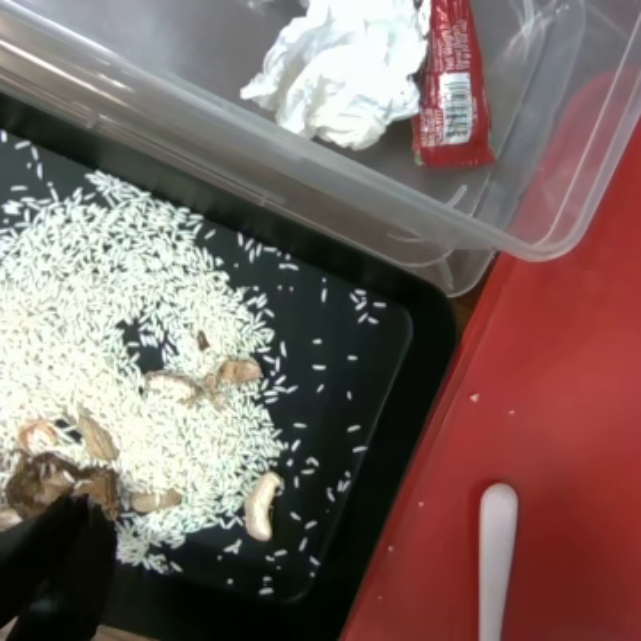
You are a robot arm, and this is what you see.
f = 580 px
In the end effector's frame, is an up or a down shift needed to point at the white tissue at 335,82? up
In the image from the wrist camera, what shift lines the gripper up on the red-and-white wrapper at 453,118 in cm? 3.1 right; 3.8 up
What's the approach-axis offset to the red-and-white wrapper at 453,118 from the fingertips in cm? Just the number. 22.4
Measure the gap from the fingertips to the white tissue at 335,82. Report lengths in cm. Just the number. 21.8
